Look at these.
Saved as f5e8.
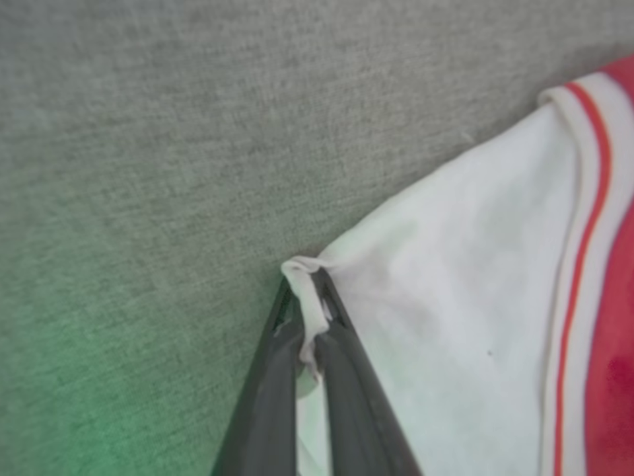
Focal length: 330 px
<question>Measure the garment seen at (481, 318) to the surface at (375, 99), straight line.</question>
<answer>77 mm.</answer>
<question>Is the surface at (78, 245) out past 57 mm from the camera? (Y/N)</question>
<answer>Y.</answer>
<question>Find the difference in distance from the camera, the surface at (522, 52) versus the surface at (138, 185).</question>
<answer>25 mm.</answer>
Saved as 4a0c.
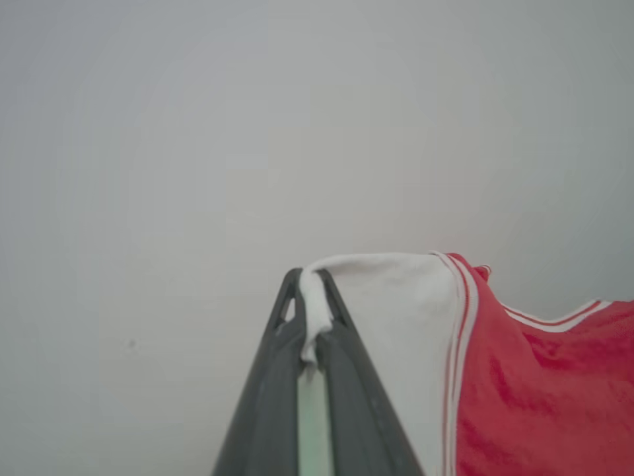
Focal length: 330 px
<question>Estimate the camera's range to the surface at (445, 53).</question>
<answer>386 mm.</answer>
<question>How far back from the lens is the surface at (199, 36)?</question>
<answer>310 mm.</answer>
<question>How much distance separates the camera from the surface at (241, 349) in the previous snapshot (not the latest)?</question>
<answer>91 mm.</answer>
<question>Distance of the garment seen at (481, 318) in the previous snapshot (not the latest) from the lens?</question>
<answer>108 mm.</answer>
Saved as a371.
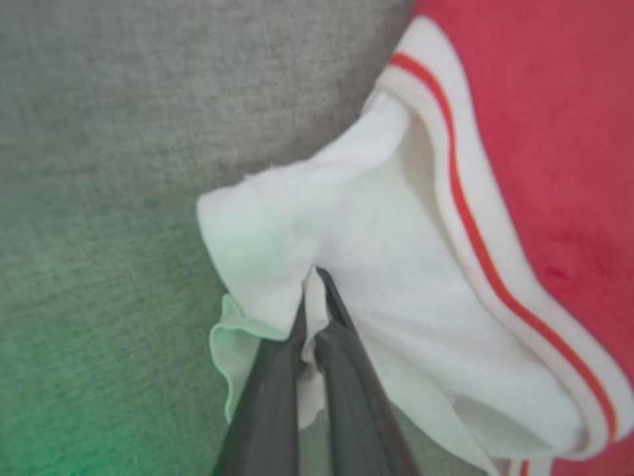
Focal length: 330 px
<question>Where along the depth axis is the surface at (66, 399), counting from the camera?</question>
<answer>71 mm.</answer>
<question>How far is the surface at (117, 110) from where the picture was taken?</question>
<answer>69 mm.</answer>
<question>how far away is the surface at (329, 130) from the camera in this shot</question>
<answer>86 mm.</answer>
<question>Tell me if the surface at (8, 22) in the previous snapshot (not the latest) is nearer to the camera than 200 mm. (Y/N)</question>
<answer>N.</answer>
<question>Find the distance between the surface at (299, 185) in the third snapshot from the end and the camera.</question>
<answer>87 mm.</answer>
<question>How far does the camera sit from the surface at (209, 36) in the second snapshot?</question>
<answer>312 mm.</answer>
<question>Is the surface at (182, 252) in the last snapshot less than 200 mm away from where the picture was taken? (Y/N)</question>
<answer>Y.</answer>
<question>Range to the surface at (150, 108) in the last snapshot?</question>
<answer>70 mm.</answer>
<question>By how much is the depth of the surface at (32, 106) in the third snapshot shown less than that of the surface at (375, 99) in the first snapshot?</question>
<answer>23 mm.</answer>
